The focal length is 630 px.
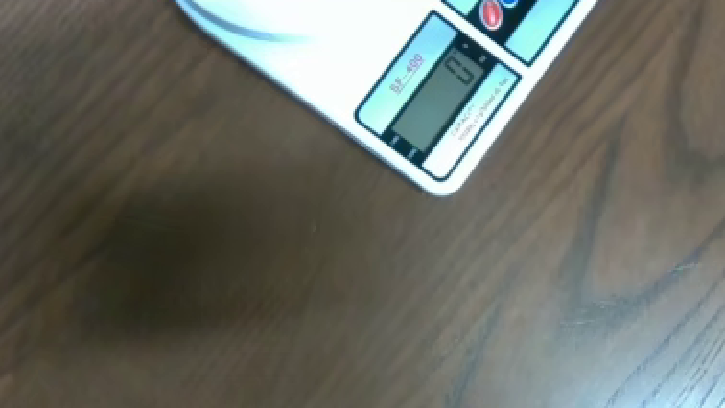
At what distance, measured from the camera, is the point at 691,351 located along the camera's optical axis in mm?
287

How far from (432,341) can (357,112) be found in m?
0.118

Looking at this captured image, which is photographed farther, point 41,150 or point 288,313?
point 41,150

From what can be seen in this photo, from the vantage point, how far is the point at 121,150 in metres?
0.341

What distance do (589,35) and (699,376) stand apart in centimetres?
18.3

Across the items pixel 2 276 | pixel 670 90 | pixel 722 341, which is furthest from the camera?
pixel 2 276

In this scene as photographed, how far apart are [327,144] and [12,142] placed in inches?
6.53

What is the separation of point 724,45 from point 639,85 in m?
0.050

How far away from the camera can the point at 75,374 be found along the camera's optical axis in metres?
0.320

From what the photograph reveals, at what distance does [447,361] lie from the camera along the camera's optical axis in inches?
11.80

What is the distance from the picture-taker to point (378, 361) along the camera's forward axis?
30.4 centimetres

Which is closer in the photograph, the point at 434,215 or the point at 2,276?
the point at 434,215

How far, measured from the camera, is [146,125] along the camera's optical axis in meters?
0.342

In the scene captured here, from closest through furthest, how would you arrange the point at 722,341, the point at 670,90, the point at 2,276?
the point at 722,341 → the point at 670,90 → the point at 2,276

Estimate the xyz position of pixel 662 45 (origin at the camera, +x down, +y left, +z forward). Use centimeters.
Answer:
(-8.3, -15.7, 31.8)

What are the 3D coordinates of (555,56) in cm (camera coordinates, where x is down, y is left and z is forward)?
(-7.7, -10.1, 32.2)

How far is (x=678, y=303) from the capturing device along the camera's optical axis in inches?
11.48

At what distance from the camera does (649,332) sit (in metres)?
0.291

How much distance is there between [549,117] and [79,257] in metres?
0.251

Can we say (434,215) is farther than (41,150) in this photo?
No

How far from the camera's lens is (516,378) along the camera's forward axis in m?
0.294

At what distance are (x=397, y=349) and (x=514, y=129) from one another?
127mm

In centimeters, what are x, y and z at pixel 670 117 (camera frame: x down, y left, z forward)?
(-4.5, -15.9, 31.0)
